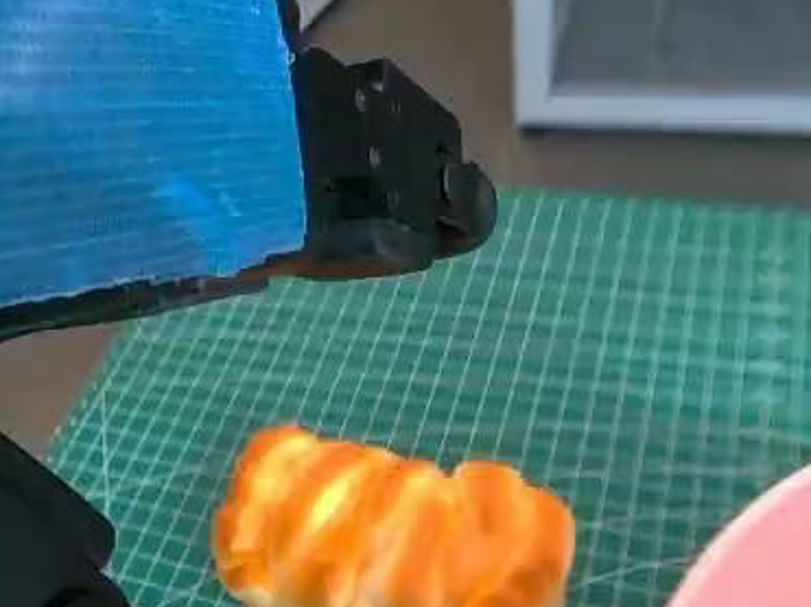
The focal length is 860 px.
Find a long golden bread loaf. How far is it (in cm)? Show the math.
Location: (394, 546)
Endpoints: (212, 520), (567, 583)
Size in the image = √((567 - 212)² + (583 - 520)²) = 361 px
Physical size ≈ 10.8 cm
Depth = focal length × physical size / size in the image = 860 × 10.8 / 361 = 25.7 cm
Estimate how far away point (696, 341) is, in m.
0.32
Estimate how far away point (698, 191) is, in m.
1.36
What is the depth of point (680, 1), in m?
1.33
